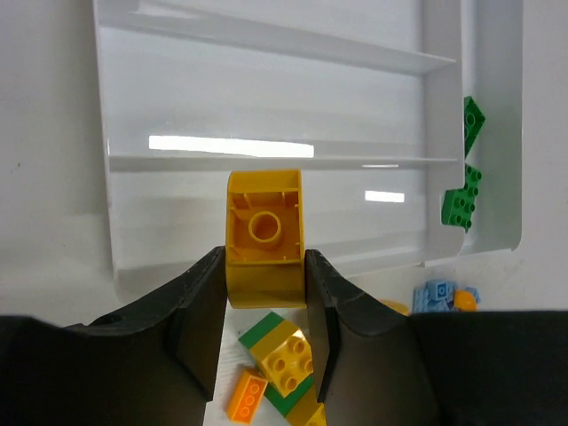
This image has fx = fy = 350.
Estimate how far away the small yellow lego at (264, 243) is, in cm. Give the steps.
Real size ≈ 5.8 cm
Opposite edges: (263, 171), (265, 306)
Size in pixels = √((265 - 263)² + (306 - 171)²) = 135 px
Depth = focal length · real size / size in pixels = 350 · 5.8 / 135 = 15.0 cm
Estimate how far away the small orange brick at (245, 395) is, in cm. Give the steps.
Real size ≈ 1.8 cm
Opposite edges: (235, 391), (259, 402)
Size in pixels = √((259 - 235)² + (402 - 391)²) = 26 px
Depth = focal length · real size / size in pixels = 350 · 1.8 / 26 = 24.2 cm
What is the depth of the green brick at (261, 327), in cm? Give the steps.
Real size ≈ 3.1 cm
Opposite edges: (242, 345), (277, 315)
Size in pixels = √((277 - 242)² + (345 - 315)²) = 46 px
Depth = focal length · real size / size in pixels = 350 · 3.1 / 46 = 23.6 cm
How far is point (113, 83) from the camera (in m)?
0.193
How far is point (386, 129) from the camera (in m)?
0.288
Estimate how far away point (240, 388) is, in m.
0.235
